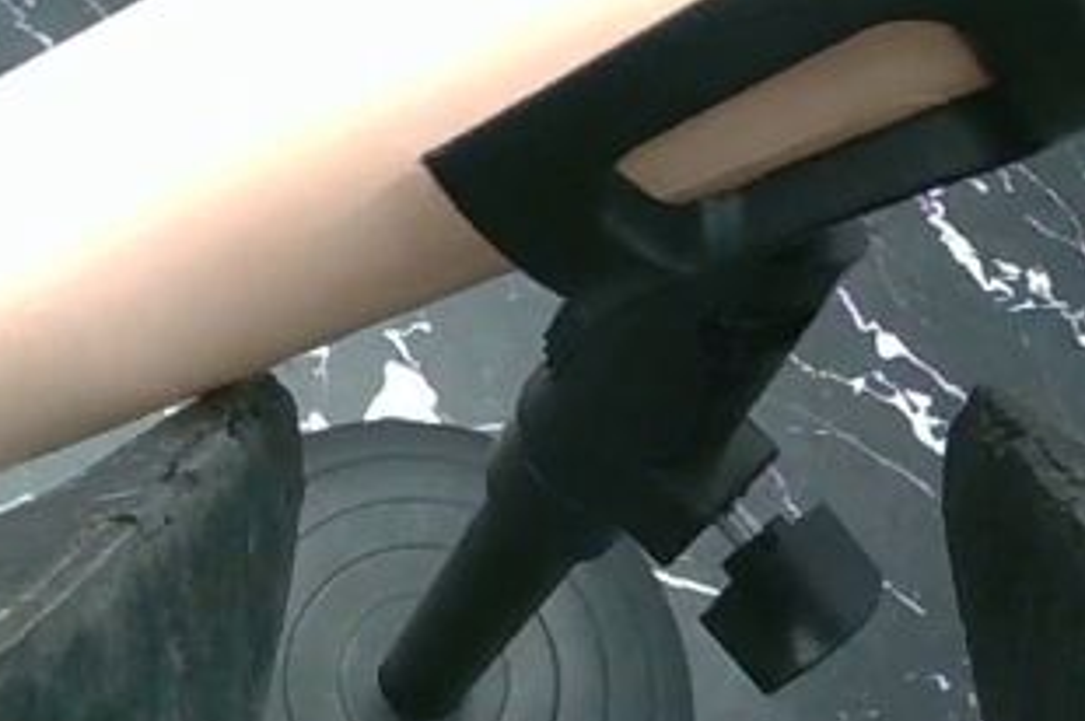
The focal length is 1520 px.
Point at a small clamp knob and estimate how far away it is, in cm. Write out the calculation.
Pixel: (785, 617)
Opposite edges: (725, 647), (857, 542)
Size in the image = √((857 - 725)² + (647 - 542)²) = 169 px
Actual size ≈ 1.9 cm
Depth = focal length · actual size / size in the image = 1520 · 1.9 / 169 = 17.1 cm
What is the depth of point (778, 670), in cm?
16.9
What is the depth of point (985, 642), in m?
0.13
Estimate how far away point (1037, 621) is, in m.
0.11
